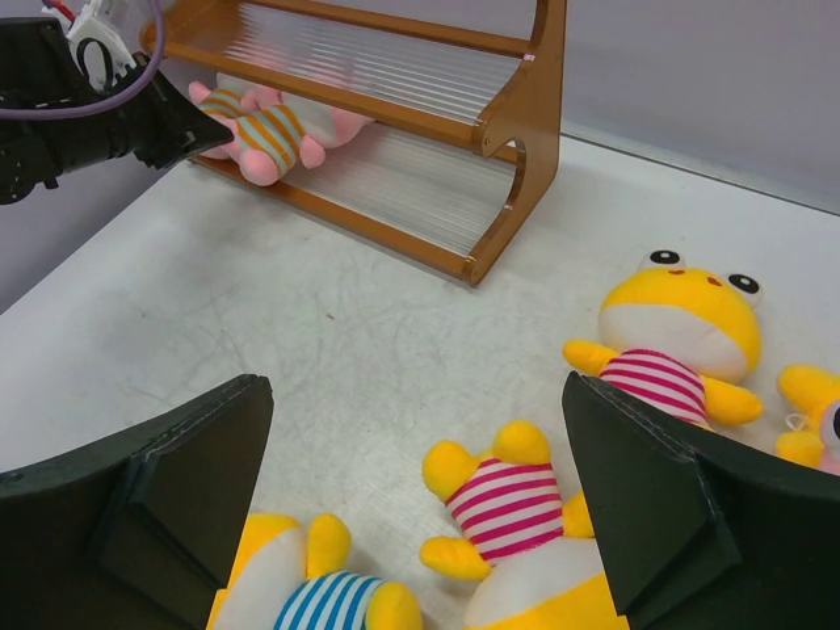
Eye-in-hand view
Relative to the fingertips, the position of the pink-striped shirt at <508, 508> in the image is lower.
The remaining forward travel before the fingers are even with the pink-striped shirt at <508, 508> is 1.7 inches.
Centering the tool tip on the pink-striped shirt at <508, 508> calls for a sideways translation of 2.5 inches right.
